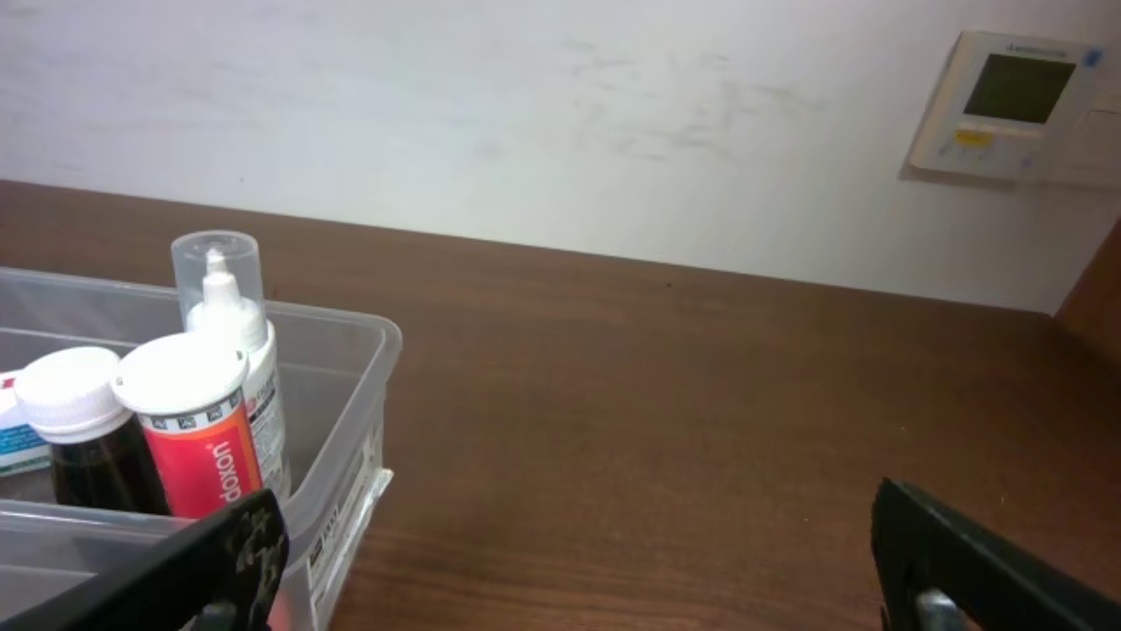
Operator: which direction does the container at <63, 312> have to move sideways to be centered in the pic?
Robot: right
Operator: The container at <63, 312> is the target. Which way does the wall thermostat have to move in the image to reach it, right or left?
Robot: left
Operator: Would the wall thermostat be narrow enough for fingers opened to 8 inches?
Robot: yes
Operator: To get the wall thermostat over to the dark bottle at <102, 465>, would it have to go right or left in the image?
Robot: left
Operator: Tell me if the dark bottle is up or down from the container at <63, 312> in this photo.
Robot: down
